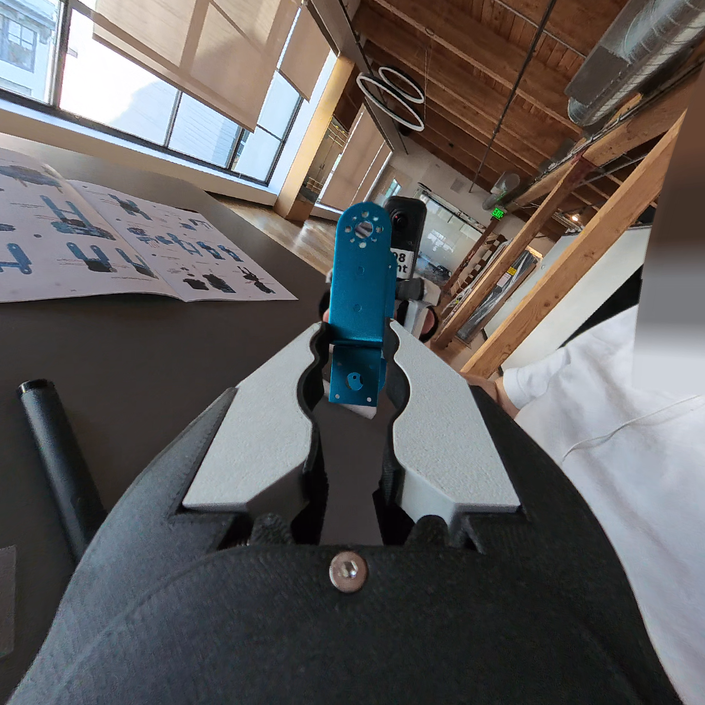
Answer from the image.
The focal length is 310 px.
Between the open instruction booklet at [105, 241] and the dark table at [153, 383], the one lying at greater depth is the open instruction booklet.
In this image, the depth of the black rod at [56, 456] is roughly 6.6 inches.
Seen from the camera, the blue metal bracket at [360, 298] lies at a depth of 5.5 inches.
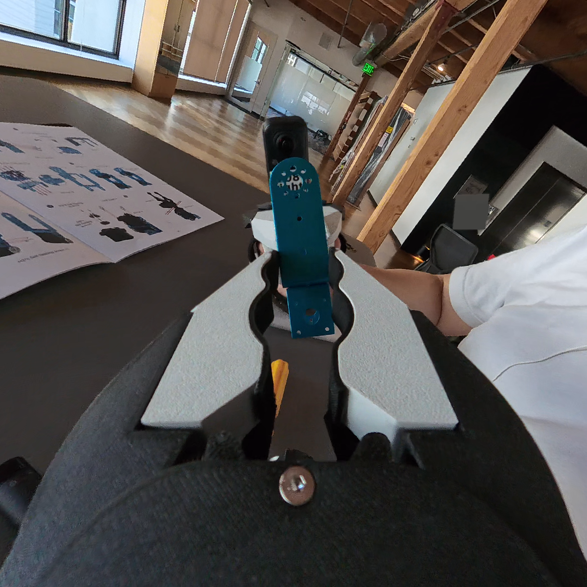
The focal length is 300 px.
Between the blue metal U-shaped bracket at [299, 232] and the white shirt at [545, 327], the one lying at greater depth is the white shirt.
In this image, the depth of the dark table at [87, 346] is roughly 8.6 inches.
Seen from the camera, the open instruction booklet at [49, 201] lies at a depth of 12.3 inches.
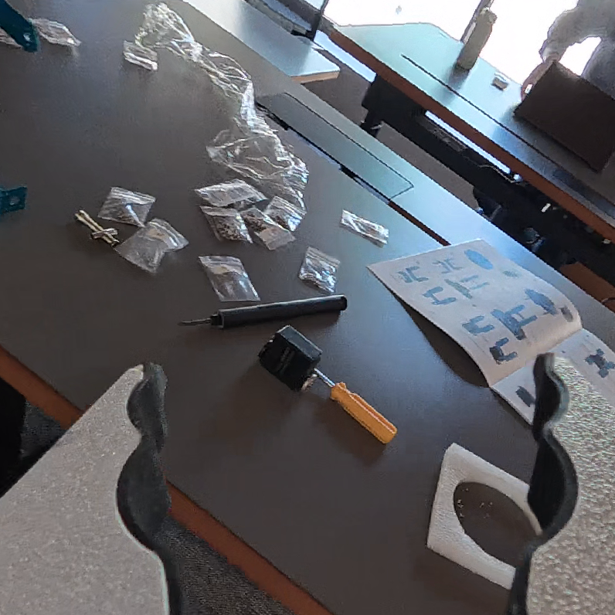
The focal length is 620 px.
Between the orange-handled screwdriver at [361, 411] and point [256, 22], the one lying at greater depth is point [256, 22].
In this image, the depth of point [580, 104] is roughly 73.2 inches.
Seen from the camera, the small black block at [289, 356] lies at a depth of 20.9 inches.
